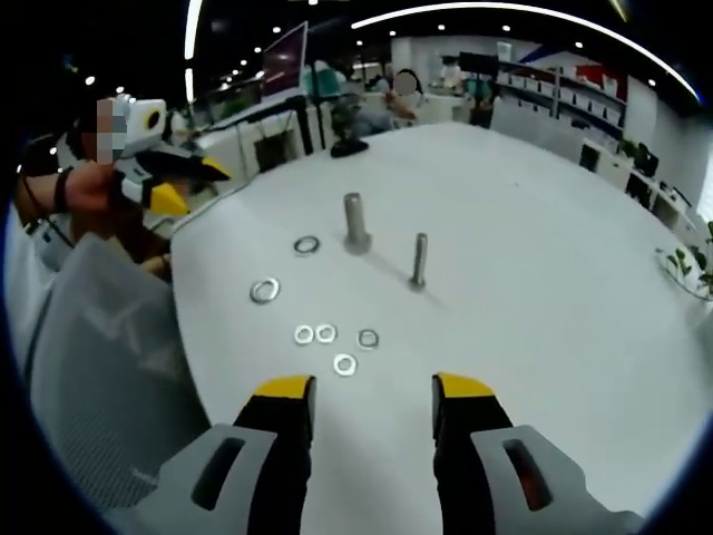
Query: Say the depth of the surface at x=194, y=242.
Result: It's roughly 13.2 in from the lens.
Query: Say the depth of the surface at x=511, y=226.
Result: It's roughly 11.4 in from the lens.
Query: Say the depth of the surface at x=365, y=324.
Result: It's roughly 8.0 in from the lens.
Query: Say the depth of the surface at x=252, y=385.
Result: It's roughly 6.6 in from the lens.
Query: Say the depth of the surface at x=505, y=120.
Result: It's roughly 28.8 in from the lens.
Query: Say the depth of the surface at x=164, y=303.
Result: It's roughly 9.6 in from the lens.
